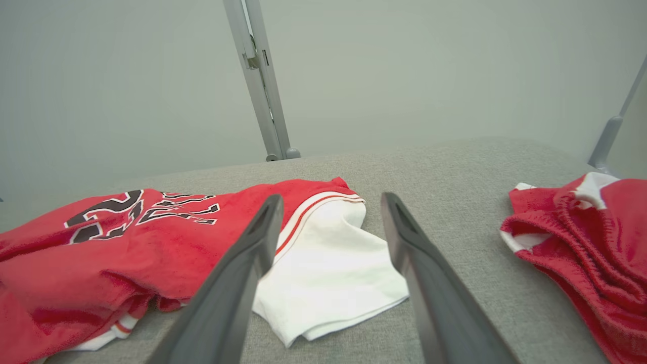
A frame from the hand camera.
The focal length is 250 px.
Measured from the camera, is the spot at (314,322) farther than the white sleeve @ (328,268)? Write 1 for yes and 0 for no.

0

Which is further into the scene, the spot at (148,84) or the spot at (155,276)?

the spot at (148,84)

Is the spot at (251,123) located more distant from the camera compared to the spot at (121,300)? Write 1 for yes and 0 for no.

1

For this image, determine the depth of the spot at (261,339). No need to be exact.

6 inches

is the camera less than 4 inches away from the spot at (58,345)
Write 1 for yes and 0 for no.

0

